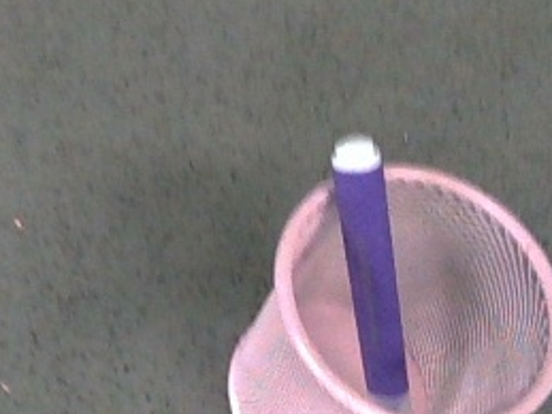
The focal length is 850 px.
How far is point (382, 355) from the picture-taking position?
0.290m

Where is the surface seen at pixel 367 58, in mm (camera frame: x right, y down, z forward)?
(46, -77, 462)

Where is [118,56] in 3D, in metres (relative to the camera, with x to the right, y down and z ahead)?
(-0.079, -0.075, 0.421)

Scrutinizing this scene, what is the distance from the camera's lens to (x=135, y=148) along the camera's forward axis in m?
0.393

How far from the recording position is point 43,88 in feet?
1.307

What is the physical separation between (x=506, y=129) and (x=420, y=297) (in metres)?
0.167

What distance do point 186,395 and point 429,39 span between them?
25.1 centimetres

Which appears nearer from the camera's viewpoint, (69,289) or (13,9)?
(69,289)

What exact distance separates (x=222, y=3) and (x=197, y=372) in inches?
8.35

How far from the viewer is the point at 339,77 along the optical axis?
1.473ft

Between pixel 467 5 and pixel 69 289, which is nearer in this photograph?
pixel 69 289

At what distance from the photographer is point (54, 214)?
36.2 centimetres

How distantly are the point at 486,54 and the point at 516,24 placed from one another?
3.5cm

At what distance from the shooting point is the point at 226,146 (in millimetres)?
407

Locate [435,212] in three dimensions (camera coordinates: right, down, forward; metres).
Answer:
(0.053, 0.002, 0.299)

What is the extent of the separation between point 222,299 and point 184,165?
0.231 ft

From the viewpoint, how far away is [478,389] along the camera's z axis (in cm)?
28.3

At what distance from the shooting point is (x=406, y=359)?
0.299m

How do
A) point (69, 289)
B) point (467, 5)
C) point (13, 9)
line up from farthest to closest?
1. point (467, 5)
2. point (13, 9)
3. point (69, 289)

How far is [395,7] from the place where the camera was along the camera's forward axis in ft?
1.606

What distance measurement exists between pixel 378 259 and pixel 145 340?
0.380ft

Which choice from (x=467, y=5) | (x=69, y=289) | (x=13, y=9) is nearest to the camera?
(x=69, y=289)
